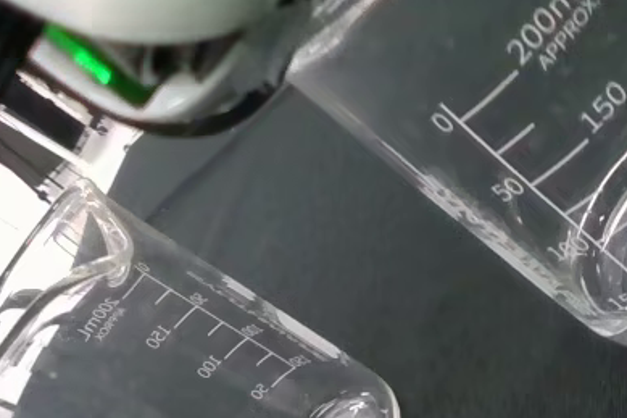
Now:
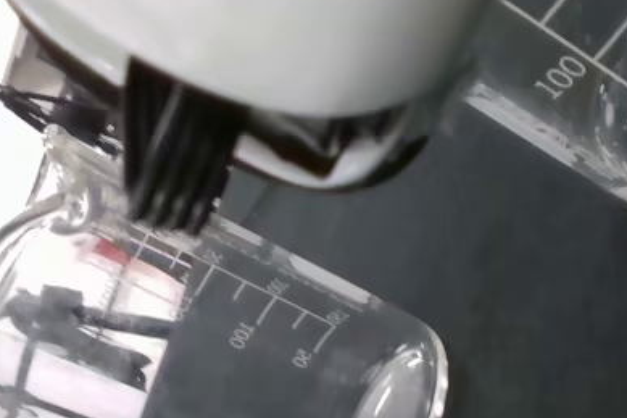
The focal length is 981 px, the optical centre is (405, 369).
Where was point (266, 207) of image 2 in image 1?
[178, 205]
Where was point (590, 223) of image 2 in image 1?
[540, 322]
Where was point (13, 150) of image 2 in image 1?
out of view
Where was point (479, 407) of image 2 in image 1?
out of view
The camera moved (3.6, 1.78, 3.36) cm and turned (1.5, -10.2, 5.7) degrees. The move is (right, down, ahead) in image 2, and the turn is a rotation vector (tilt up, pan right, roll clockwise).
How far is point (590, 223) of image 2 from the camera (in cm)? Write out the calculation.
Same point in image 1: (540, 322)
Lens distortion: small
Without the rotation = (540, 322) rotated by (-1.5, 10.2, -5.7) degrees = (719, 324)
Parallax in x = 719 − 590 = 129 px
Pixels from centre = 719 − 405 = 314 px
Depth = (focal length × move right − pixels from centre × move ahead) ÷ parallax = (981 × 3.6 − 314 × 3.36) ÷ 129 = (3531.6 − 1055.04) ÷ 129 = 2476.56 ÷ 129 = 19.2 cm
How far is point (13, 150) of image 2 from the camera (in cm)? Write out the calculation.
Same point in image 1: out of view, so can't triangulate
Estimated depth ≈ 449.1 cm
